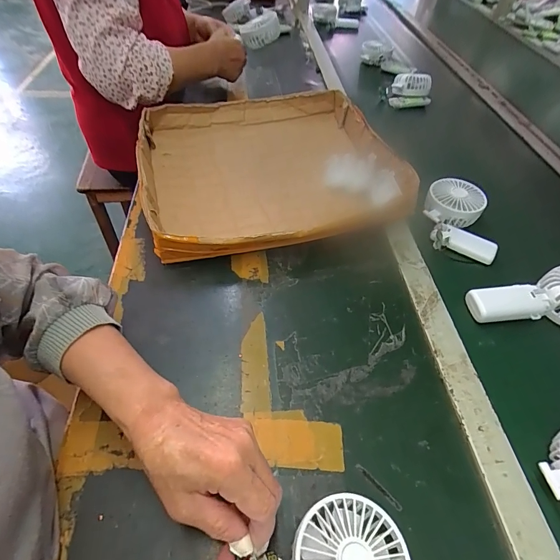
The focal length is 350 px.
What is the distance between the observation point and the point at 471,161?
1.749 metres

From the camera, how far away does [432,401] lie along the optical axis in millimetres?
383

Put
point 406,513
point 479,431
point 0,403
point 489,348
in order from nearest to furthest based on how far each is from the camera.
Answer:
point 0,403, point 406,513, point 479,431, point 489,348

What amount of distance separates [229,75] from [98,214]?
1.657 feet

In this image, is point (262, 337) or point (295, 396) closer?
point (295, 396)

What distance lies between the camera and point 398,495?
1.074ft

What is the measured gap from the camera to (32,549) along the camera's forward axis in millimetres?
244

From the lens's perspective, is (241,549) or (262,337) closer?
(241,549)

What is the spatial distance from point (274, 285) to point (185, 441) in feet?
0.828

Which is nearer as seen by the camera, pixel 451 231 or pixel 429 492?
pixel 429 492

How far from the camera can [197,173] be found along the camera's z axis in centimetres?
60.4

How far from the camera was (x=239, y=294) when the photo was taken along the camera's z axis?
46.1 centimetres

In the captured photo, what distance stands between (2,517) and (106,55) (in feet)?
2.098

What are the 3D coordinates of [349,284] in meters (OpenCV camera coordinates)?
(0.096, 0.006, 0.483)

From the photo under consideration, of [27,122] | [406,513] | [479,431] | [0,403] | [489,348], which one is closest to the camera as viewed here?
[0,403]

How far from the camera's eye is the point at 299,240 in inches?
19.45

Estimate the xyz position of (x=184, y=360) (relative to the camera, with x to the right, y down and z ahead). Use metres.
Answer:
(-0.108, 0.091, 0.397)

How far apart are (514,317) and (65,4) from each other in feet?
2.708

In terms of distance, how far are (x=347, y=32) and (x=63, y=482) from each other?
4.670 feet

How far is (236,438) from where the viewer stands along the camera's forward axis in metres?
0.259

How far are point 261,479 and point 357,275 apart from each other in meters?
0.308

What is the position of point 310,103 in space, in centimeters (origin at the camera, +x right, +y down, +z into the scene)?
(6.3, -36.0, 71.6)

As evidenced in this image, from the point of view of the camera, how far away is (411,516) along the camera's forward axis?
1.044 ft
